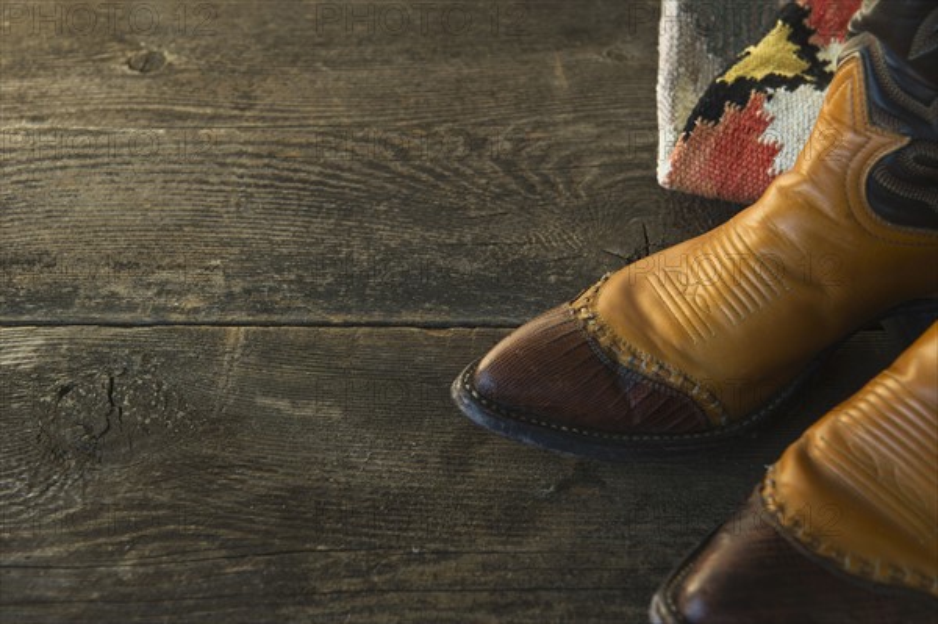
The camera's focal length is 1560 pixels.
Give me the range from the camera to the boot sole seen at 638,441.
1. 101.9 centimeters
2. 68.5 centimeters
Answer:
2
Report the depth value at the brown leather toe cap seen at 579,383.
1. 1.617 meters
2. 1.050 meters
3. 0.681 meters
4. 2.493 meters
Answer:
3
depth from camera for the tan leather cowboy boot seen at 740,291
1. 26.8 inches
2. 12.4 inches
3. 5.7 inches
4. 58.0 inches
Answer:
1
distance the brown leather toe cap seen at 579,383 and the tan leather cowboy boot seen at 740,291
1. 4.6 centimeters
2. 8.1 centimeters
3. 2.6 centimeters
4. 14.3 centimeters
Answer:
2
